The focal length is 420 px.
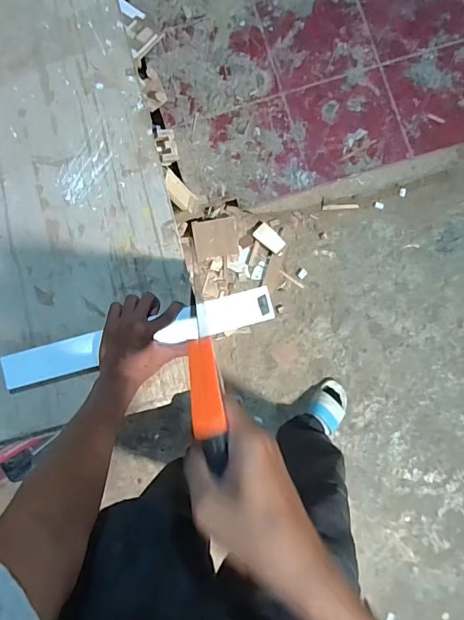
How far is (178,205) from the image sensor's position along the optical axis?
1133 millimetres

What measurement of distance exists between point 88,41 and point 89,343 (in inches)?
18.17

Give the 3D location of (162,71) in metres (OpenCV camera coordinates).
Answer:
(-0.204, -0.704, 1.210)

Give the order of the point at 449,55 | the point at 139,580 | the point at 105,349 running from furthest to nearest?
the point at 449,55 > the point at 105,349 > the point at 139,580

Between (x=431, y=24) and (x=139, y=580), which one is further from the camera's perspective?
(x=431, y=24)

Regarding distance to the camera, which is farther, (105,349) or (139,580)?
(105,349)

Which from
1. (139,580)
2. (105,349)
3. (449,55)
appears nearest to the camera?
(139,580)

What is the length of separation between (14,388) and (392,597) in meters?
1.24

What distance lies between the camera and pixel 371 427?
50.85 inches

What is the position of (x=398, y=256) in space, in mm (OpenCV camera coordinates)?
(508, -166, 1307)

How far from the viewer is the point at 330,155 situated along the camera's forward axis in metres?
1.20

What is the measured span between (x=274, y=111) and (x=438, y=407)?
1.00 metres

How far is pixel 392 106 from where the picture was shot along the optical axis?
120.6 centimetres

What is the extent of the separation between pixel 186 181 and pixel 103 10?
1.958 ft

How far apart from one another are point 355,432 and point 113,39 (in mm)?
1156

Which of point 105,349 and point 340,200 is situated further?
point 340,200

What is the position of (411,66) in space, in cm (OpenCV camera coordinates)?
(51.8, -70.1, 120.8)

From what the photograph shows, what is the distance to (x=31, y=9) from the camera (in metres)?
0.62

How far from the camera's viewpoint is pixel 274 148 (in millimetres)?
1207

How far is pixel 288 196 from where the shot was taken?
121.0cm

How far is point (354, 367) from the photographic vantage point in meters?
1.30

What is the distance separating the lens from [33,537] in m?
0.30

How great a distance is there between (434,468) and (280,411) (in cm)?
47.9
